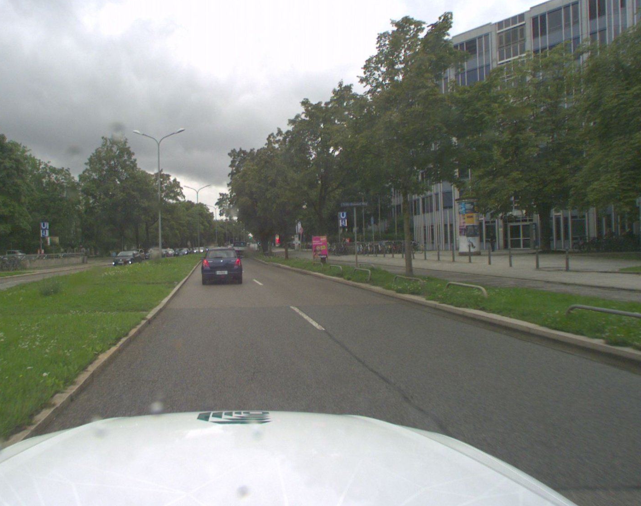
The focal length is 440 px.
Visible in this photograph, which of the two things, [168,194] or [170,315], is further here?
[168,194]

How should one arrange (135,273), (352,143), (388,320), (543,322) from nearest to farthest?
(543,322) < (388,320) < (352,143) < (135,273)

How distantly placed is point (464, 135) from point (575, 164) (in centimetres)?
2035

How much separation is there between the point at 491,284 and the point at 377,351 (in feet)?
29.3

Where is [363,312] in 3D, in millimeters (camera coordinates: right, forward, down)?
(826, 10115, 1286)

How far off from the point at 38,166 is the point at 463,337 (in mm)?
61417

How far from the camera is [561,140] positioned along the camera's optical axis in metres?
32.6

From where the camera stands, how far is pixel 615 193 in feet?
78.8

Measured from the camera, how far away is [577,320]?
7.98 metres

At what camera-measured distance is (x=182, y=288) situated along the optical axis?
15.8 m

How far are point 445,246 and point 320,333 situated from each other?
46805 mm

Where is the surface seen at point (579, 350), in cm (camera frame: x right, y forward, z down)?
(347, 711, 135)

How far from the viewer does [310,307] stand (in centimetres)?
1106

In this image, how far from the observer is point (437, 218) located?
177 feet

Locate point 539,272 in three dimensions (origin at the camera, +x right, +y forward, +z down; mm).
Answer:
(7416, 17682, 673)

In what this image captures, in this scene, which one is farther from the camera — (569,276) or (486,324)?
(569,276)

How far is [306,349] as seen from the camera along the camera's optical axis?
6.64 meters

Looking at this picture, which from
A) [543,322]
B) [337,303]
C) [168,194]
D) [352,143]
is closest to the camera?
[543,322]

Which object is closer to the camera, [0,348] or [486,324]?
[0,348]

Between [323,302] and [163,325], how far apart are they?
15.8ft

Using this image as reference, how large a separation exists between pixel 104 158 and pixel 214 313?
54.6 meters

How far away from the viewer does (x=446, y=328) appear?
8.50 m

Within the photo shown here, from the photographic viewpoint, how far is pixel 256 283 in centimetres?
1811
